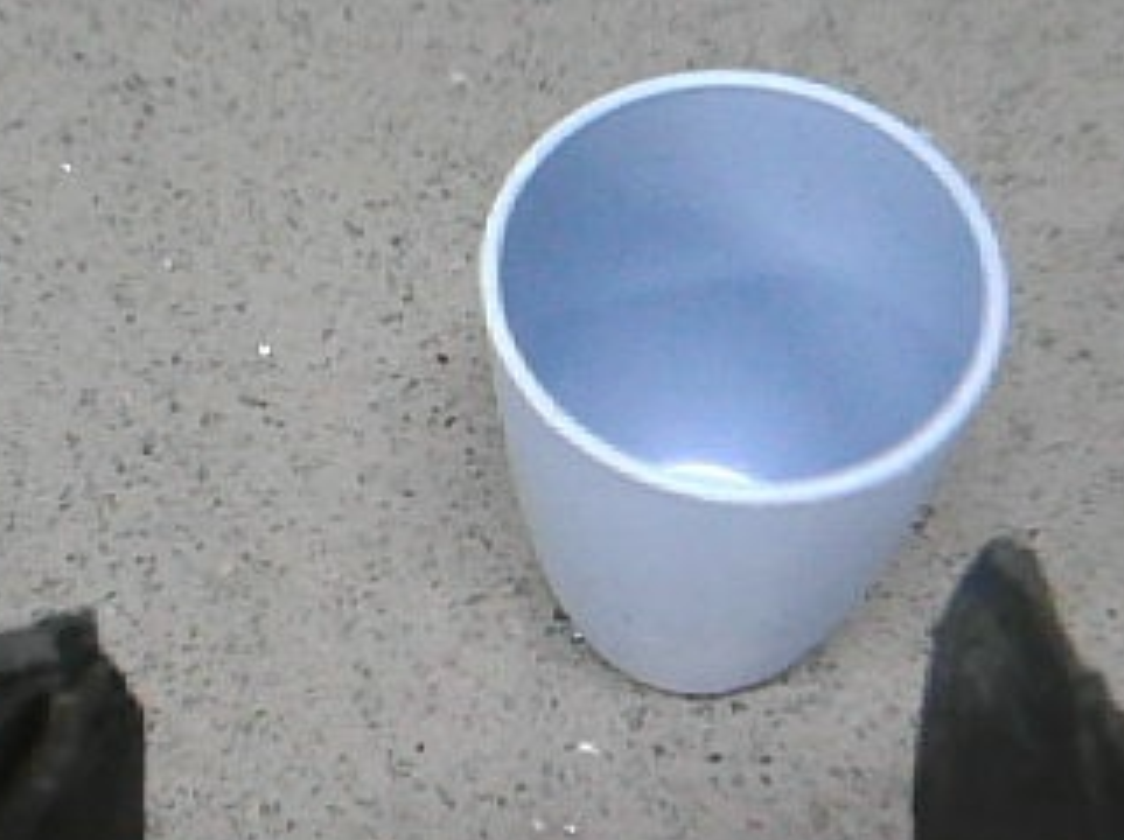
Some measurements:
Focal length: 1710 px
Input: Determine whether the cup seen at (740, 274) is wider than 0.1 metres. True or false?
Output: False
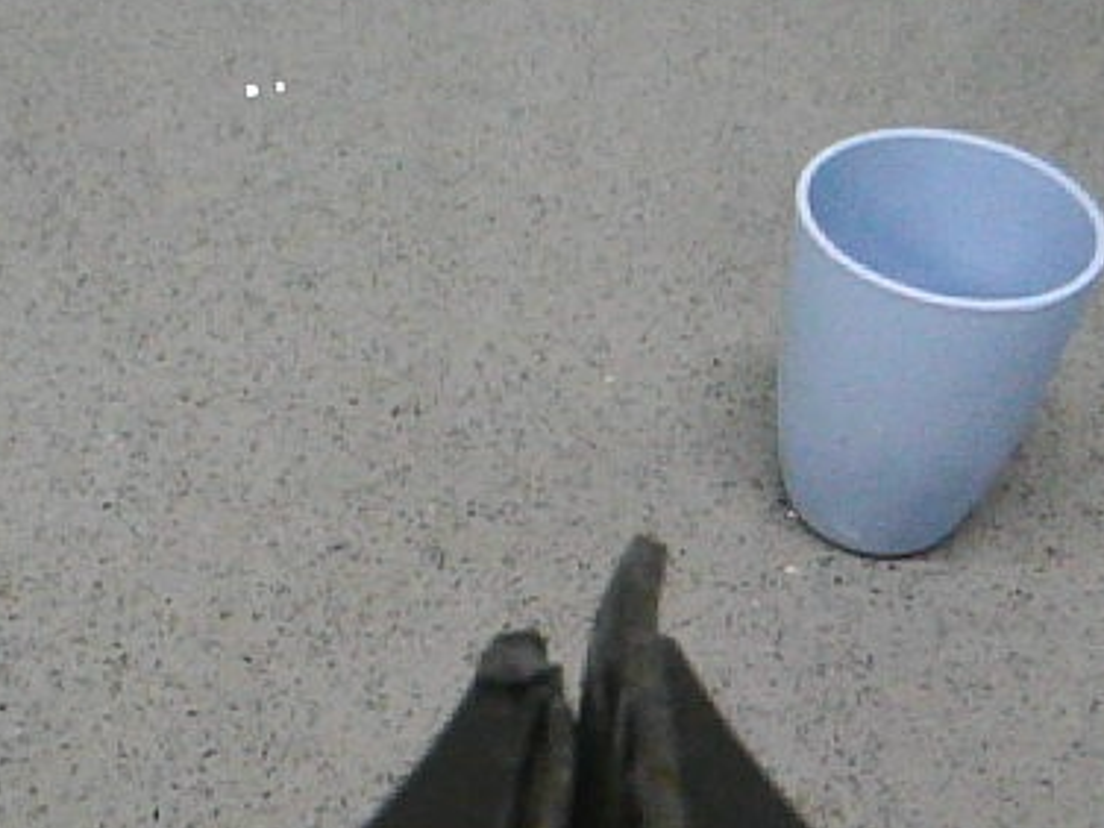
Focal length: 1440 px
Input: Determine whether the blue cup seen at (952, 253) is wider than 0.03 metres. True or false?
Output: True
